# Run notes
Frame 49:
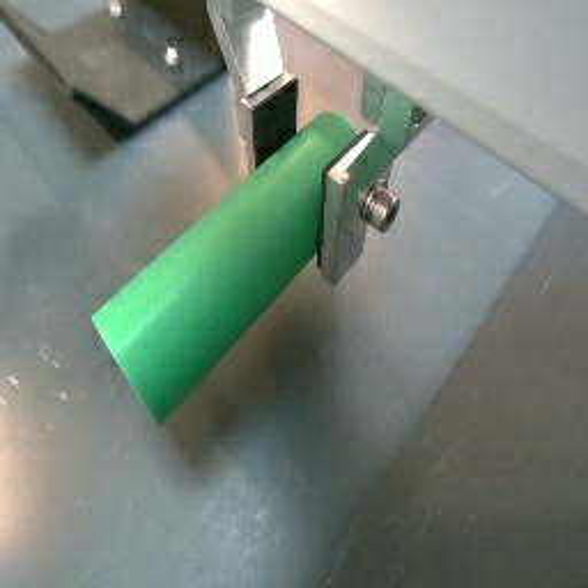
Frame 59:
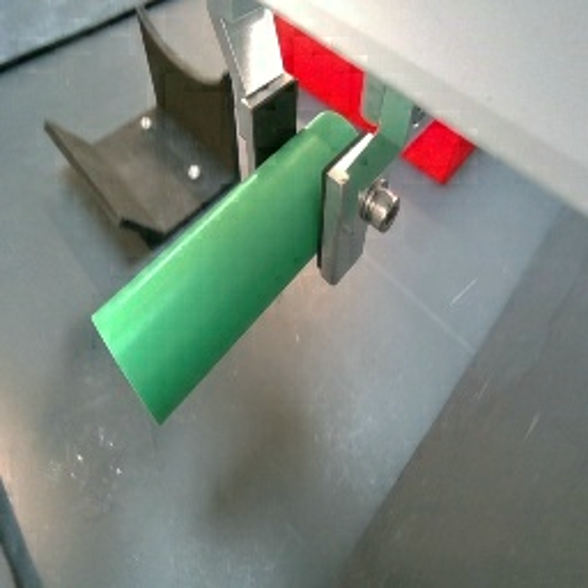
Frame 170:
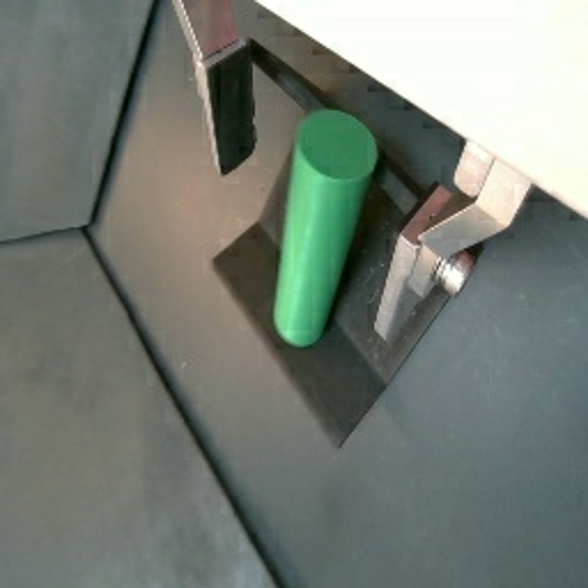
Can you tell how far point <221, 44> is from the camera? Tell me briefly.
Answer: In this image, the depth of point <221, 44> is roughly 0.136 metres.
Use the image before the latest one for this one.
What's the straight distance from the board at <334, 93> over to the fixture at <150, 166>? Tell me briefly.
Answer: Straight-line distance, the board at <334, 93> to the fixture at <150, 166>: 0.182 metres.
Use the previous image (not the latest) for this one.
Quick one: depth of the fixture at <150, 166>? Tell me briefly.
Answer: The fixture at <150, 166> is at a depth of 0.308 metres.
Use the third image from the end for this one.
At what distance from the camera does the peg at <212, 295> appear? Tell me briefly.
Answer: From the lens, the peg at <212, 295> is about 0.117 metres away.
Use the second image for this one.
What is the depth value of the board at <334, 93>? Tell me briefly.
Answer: The camera sees the board at <334, 93> at a depth of 0.351 metres.
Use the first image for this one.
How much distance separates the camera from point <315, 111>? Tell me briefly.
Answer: Point <315, 111> has a depth from the camera of 0.234 metres.
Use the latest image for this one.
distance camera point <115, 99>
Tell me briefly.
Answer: The depth of point <115, 99> is 0.321 metres.
